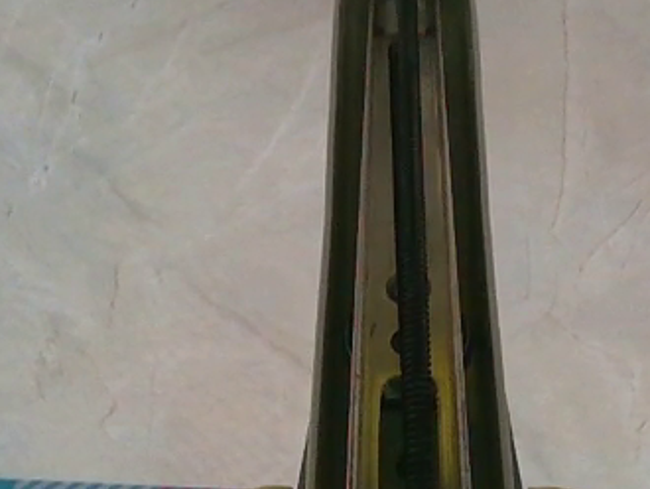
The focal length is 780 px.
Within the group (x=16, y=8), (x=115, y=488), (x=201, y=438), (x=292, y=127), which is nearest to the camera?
(x=16, y=8)

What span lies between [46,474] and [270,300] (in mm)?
212

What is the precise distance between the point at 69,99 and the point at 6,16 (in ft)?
0.092

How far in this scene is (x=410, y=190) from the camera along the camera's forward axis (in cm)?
9.3

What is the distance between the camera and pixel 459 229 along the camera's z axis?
90mm

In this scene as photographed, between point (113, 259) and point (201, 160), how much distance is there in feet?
0.205

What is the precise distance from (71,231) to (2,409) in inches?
5.71

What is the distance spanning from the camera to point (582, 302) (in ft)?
0.919

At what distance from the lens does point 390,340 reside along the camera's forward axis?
8.6cm

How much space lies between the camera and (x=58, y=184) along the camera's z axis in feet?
0.814

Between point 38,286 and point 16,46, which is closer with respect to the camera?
point 16,46

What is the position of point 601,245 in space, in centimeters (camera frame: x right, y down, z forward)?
(9.4, 0.0, 25.4)

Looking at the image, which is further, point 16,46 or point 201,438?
point 201,438

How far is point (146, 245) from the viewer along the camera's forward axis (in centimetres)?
27.0

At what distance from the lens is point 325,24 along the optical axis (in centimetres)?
19.5

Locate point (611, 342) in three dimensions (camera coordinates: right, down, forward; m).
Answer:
(0.115, 0.039, 0.299)

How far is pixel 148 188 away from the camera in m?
0.247

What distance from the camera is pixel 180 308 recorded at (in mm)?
298

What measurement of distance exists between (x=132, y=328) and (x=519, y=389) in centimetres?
16.3

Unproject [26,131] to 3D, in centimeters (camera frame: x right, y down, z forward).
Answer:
(-8.5, -3.3, 23.2)

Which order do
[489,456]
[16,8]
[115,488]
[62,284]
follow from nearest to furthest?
[489,456], [16,8], [62,284], [115,488]

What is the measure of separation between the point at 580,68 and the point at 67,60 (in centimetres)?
13.5

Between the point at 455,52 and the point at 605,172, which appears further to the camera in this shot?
the point at 605,172
